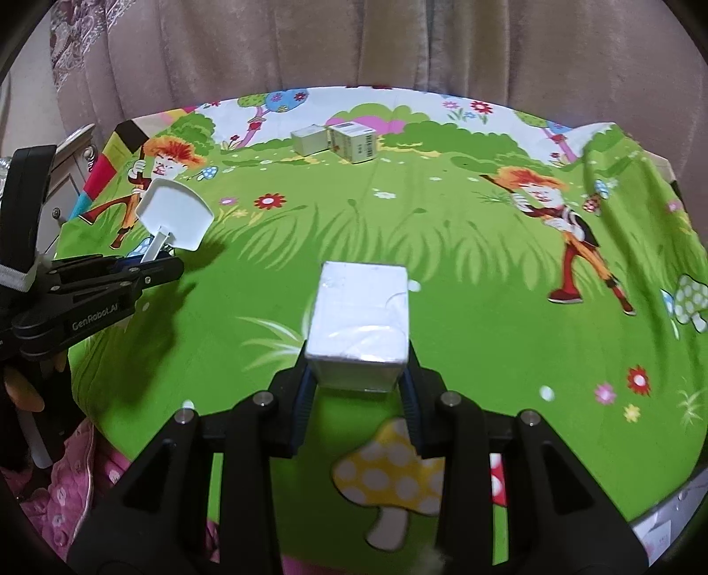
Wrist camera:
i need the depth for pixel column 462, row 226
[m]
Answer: 0.238
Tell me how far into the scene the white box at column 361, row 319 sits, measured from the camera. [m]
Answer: 0.090
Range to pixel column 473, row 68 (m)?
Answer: 0.368
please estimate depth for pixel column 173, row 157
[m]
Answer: 0.375
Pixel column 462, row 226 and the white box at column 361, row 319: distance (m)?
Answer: 0.186
